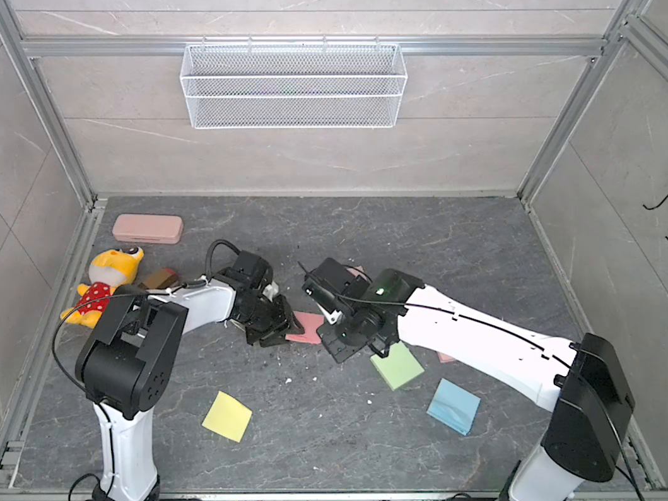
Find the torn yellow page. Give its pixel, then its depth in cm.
(227, 416), 86.7 cm
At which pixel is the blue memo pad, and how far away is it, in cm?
(457, 407), 86.6 cm
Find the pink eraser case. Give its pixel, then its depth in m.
(164, 229), 1.126 m
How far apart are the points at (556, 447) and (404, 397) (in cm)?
42.9
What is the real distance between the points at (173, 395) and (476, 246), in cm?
78.5
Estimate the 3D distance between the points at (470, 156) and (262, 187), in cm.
54.6
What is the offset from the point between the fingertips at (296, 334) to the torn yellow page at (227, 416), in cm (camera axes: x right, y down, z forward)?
-13.3, 13.5, -8.9
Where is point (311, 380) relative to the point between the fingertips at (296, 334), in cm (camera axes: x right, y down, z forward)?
2.9, 7.9, -4.8
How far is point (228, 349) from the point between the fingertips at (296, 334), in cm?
14.5
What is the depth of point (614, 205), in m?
0.978
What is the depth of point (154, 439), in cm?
84.1
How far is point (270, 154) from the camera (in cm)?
116.8
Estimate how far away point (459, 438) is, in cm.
84.5
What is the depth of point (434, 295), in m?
0.560
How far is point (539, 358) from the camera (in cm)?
47.2
